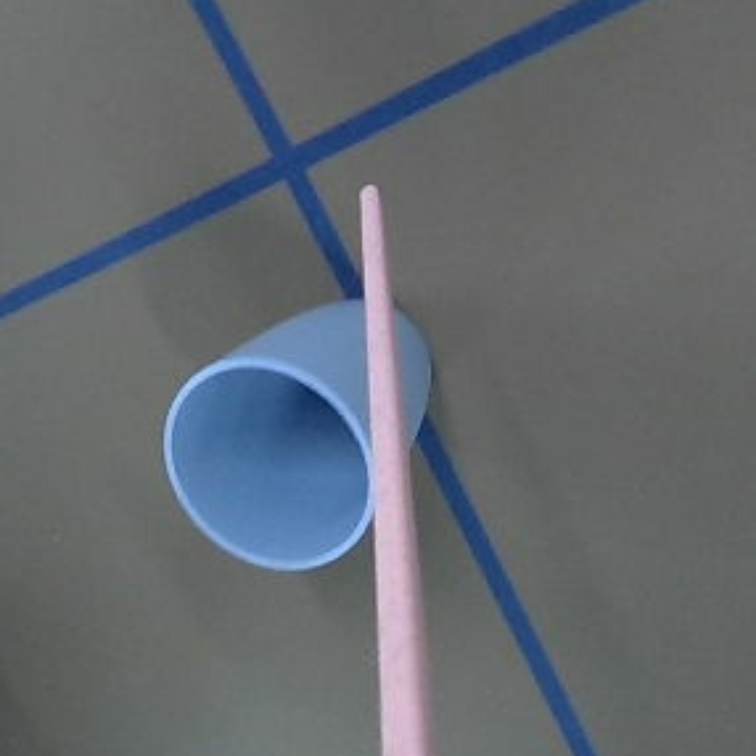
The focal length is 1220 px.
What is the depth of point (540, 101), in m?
0.440
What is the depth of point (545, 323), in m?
0.470
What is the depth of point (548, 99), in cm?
43.9
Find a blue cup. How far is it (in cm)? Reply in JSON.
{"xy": [268, 426], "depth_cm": 47.7}
